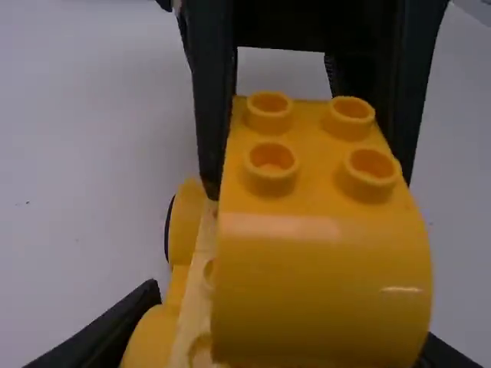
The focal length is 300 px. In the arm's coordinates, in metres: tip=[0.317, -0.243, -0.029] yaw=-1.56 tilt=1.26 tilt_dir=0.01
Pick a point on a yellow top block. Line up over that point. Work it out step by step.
Yellow top block: at (318, 284)
Going straight down, the gripper lands at: (253, 295)
Gap right in the image ≈ 0.010 m
Gap up in the image ≈ -0.023 m, after correcting for the viewing angle (in raw pixels, the point is above the landing spot)
Image right, in the arm's axes = (cos(yaw), sin(yaw)) = (cos(-1.56), sin(-1.56)) = (0.011, -1.000)
Image up, in the arm's axes = (-sin(yaw), cos(yaw)) = (1.000, 0.011)
Move = gap right × image right + gap up × image up = 0.010 × (0.011, -1.000) + (-0.023) × (1.000, 0.011) = (-0.023, -0.010) m
Goal = tip + move = (0.317, -0.243) + (-0.023, -0.010) = (0.294, -0.253) m
Distance to move = √((-0.023)² + (-0.010)²) = 0.025 m
Already lined up (within 0.02 m)? 0.025 ≥ 0.02, so no
